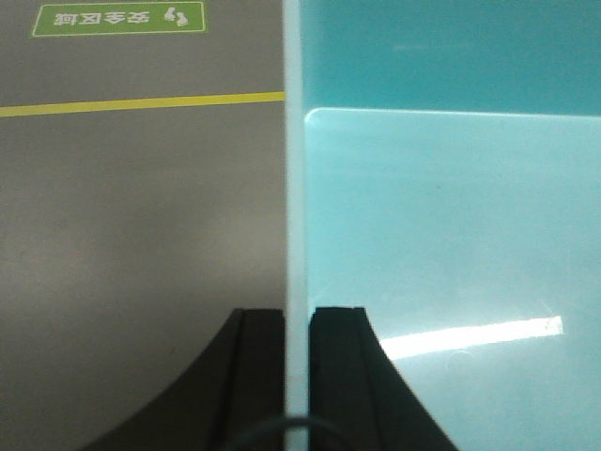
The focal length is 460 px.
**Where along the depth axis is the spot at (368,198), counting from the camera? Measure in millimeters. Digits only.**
231

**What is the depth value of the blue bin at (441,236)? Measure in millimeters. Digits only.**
218

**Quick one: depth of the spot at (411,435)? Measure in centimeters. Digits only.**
7

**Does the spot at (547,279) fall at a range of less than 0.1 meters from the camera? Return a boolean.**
False

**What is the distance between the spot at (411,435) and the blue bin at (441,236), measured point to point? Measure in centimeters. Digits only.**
16

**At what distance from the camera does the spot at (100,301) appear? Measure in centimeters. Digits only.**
123

